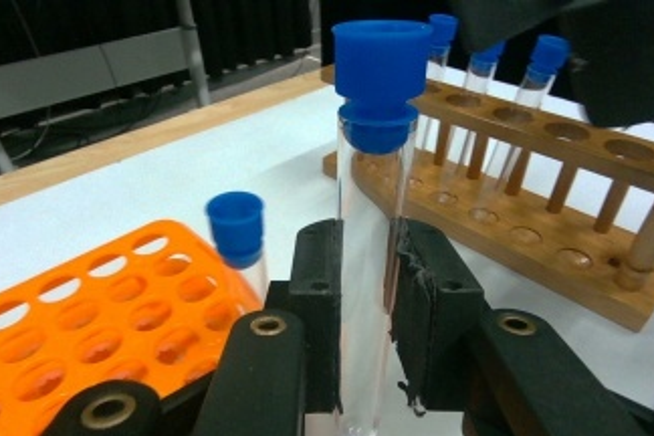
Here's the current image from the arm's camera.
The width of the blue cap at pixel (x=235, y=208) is 13 millimetres.
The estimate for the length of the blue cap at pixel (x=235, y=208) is 22 millimetres.
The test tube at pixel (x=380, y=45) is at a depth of 56 millimetres.
